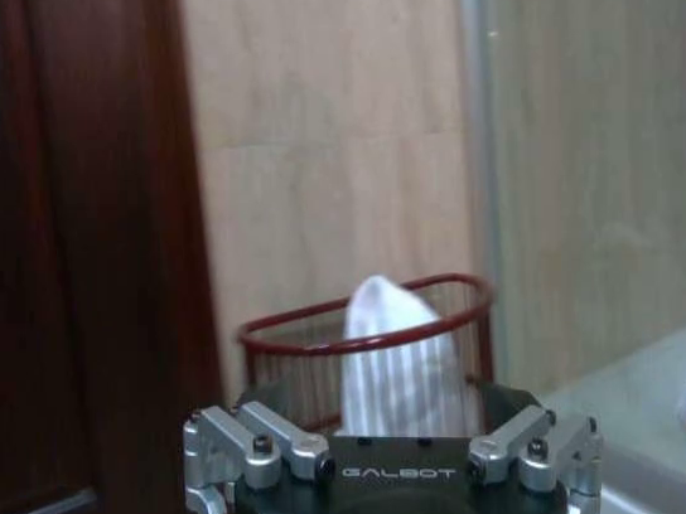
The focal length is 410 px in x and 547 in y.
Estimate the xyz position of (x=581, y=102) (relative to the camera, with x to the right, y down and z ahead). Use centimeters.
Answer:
(36.6, -17.7, 60.5)

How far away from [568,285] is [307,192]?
44.4cm

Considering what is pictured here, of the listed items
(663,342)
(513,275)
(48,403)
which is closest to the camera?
(663,342)

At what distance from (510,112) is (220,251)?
528 mm

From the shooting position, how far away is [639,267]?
0.550 m

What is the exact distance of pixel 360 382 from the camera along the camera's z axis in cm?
49.4

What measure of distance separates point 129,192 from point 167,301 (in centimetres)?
16.7

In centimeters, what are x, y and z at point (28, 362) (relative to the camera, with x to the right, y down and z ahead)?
(-45.5, 11.5, 61.8)

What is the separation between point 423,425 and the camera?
1.684 ft

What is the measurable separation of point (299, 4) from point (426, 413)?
50.5 centimetres

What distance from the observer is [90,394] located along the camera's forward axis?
0.649 m

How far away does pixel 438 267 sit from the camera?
0.774 m

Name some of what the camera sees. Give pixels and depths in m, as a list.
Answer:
- hamper (372, 340): 0.471 m

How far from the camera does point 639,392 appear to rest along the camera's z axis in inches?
22.16

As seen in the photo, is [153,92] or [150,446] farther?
[150,446]

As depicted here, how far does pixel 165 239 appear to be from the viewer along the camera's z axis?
57.7cm

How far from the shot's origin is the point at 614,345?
59.3cm

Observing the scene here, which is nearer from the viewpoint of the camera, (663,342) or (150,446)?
(663,342)
